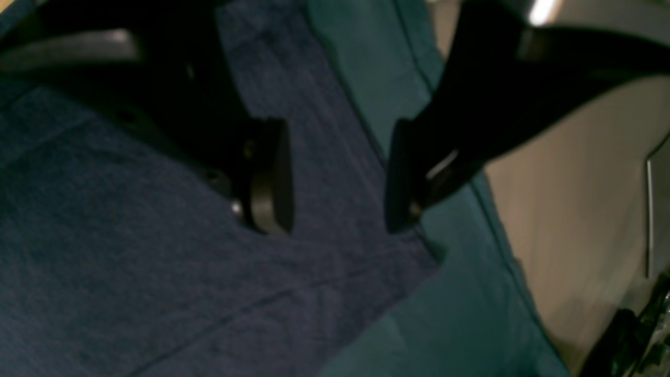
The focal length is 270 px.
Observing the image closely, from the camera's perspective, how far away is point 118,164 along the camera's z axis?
196mm

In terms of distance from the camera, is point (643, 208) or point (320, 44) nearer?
point (320, 44)

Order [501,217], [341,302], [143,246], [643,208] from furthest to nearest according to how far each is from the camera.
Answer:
[643,208] > [501,217] > [341,302] > [143,246]

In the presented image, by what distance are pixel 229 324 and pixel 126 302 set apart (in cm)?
7.6

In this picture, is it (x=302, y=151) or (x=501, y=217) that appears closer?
(x=302, y=151)

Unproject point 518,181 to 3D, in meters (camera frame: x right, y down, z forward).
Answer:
(0.224, -0.007, 0.339)

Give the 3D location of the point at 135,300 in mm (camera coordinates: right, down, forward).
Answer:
(-146, 83, 209)

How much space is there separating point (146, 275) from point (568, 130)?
1.585 feet

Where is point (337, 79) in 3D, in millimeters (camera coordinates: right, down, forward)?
(3, -99, 246)

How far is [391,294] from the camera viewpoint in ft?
0.950

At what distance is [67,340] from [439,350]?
1.117 ft

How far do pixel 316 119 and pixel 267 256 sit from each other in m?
0.132

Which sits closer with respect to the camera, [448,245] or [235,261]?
[235,261]

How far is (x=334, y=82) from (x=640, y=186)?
531mm

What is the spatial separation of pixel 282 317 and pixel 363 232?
10.7 centimetres

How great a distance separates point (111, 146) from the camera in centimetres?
19.4

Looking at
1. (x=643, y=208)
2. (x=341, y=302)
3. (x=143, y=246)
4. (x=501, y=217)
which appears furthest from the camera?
(x=643, y=208)

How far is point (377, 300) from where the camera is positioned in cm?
28.4

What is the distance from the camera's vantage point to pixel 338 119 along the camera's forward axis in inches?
9.86

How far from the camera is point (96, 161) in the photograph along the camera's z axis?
0.192 m

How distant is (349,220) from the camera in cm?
26.5

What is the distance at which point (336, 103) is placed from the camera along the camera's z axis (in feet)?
0.813

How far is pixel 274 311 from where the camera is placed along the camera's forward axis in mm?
247
